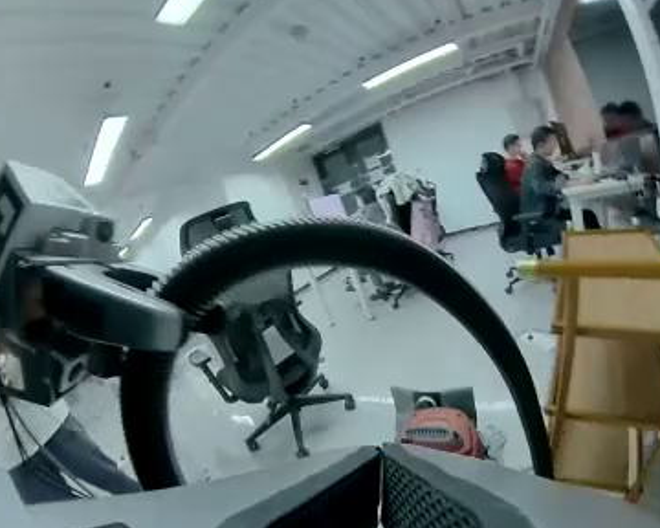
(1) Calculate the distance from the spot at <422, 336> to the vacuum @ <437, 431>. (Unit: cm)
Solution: 143.5 cm
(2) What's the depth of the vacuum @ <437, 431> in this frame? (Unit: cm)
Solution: 52.3 cm
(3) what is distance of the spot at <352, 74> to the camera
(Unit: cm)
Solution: 361.4 cm
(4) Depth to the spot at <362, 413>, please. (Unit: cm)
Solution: 133.7 cm
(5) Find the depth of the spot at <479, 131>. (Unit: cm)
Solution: 425.0 cm
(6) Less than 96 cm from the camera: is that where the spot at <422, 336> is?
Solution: no
